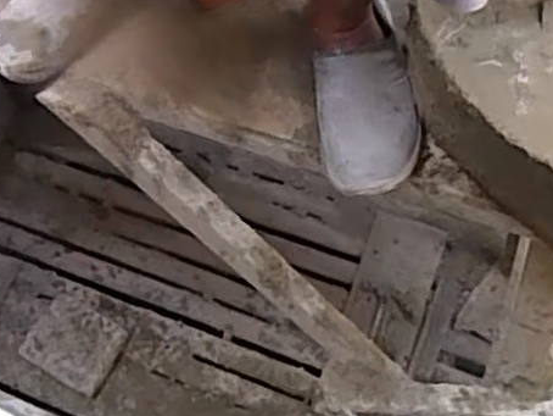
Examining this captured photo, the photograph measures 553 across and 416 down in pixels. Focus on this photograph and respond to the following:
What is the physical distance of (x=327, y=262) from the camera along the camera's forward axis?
86.32 inches

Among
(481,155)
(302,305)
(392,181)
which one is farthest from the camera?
(302,305)

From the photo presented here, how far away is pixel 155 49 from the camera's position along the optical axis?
89.3 cm

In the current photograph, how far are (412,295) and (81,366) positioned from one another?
0.891 metres

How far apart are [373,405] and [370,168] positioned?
1.868ft

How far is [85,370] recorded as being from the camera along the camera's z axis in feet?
6.752

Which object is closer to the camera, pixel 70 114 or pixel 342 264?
pixel 70 114

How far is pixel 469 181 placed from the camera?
2.647 ft

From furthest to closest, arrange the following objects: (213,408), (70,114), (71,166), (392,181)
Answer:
(71,166), (213,408), (70,114), (392,181)

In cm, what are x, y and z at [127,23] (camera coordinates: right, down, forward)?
(-17.4, -21.5, 90.1)

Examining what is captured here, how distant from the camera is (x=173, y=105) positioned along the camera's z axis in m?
0.864

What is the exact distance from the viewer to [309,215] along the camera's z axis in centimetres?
223.2

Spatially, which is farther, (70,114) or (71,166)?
(71,166)

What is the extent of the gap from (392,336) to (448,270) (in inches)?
9.18

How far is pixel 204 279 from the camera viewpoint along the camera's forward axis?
222.8 cm

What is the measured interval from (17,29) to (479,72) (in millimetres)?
494

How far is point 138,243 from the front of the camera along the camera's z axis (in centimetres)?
224.5

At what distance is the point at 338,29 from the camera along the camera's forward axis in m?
0.798

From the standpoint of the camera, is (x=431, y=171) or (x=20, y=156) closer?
(x=431, y=171)

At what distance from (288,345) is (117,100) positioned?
1.386 meters

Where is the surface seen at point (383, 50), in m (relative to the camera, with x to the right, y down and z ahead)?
(0.109, -0.161, 0.808)

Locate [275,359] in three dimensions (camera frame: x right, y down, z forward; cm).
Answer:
(-0.3, 40.1, 214.7)

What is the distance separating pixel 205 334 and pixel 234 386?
6.18 inches
